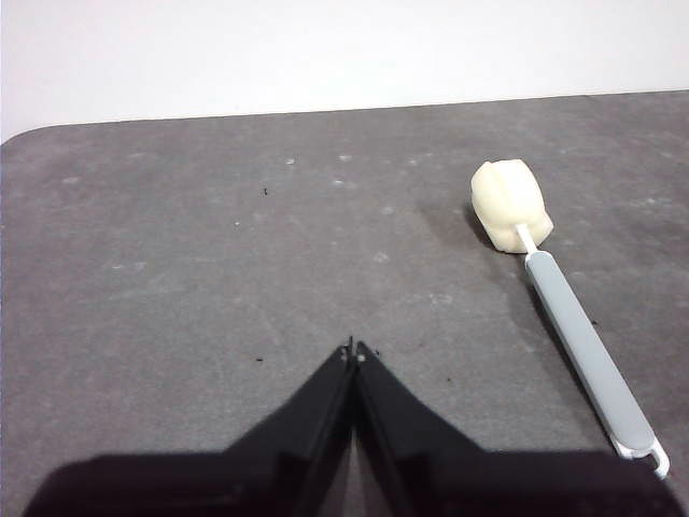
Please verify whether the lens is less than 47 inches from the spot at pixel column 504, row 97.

Yes

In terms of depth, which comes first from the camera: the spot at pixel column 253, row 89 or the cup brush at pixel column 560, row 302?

The cup brush at pixel column 560, row 302, I think.

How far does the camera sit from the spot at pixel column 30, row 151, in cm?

Around 62.2 centimetres.

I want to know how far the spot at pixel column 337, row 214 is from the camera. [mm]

Approximately 463 millimetres.

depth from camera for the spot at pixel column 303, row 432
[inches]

Maybe 3.3 inches.

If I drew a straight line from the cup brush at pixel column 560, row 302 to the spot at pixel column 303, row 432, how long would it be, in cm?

Roughly 26.4 centimetres.

